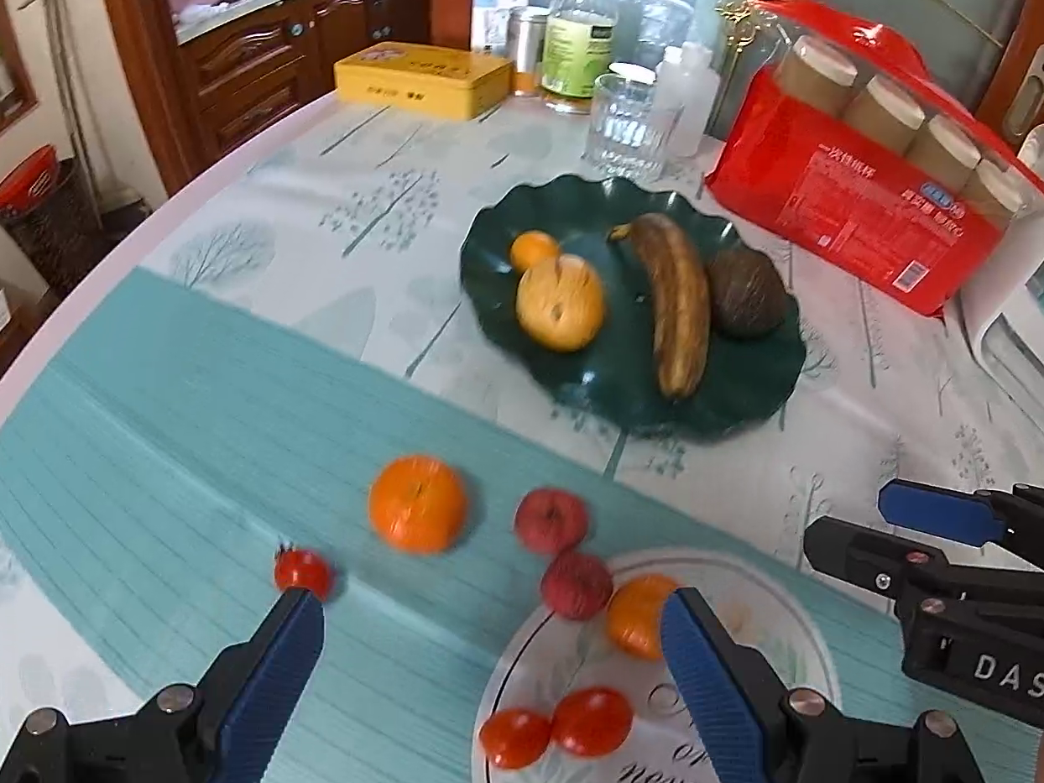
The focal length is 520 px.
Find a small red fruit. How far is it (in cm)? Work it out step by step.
Pixel: (574, 586)
Opposite edges: (562, 616), (592, 556)
Size in the image = √((592 - 562)² + (616 - 556)²) = 67 px
True size ≈ 3.0 cm
Depth = focal length × true size / size in the image = 520 × 3.0 / 67 = 23.3 cm
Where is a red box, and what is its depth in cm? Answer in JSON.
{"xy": [798, 173], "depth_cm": 32.8}
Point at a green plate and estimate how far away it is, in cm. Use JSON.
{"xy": [607, 378], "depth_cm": 29.4}
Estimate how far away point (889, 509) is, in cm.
16.4
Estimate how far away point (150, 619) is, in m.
0.220
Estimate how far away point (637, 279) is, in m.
0.339
